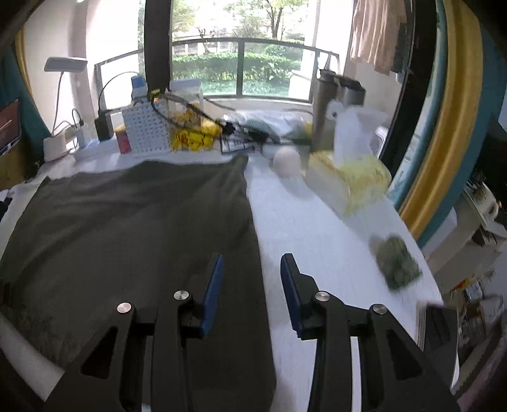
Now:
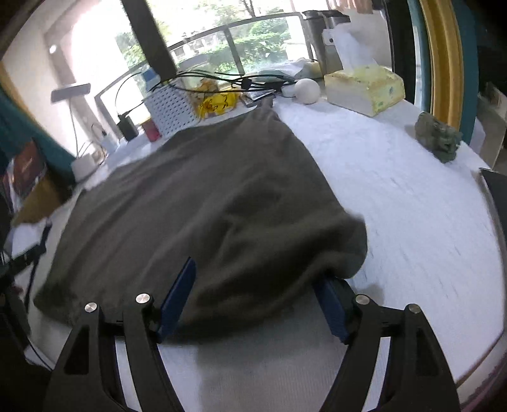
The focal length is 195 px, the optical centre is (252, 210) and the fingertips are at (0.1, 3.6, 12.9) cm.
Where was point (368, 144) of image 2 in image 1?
[324, 259]
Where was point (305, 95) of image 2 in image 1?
[283, 167]
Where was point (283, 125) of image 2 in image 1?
[246, 205]
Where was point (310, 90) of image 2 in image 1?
[288, 165]
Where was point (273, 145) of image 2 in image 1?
[227, 237]
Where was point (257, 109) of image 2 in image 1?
[229, 168]
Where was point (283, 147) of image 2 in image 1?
[235, 242]
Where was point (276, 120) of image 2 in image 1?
[240, 197]
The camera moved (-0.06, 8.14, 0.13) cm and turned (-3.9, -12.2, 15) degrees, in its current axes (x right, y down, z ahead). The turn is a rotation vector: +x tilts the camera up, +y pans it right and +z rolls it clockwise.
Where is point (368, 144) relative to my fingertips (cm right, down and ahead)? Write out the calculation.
Match in image 1: (324, 259)
Lens distortion: too large to triangulate
Estimated depth: about 16.9 cm
Right of the camera: about 12.1 cm
Down from the camera: about -6.8 cm
From the fingertips = (right, down, depth) - fingertips = (12.1, -6.8, 16.9) - (0.1, 3.6, 12.9) = (12.0, -10.4, 4.0) cm
If I closed now, would that point be between the fingertips? no
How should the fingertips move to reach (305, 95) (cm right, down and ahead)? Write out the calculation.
Match in image 1: (283, 167)
Lens distortion: too large to triangulate
Estimated depth: about 25.7 cm
Right of the camera: about 8.3 cm
Down from the camera: about -17.9 cm
From the fingertips = (right, down, depth) - fingertips = (8.3, -17.9, 25.7) - (0.1, 3.6, 12.9) = (8.2, -21.5, 12.8) cm
If I closed now, would that point be between the fingertips? no
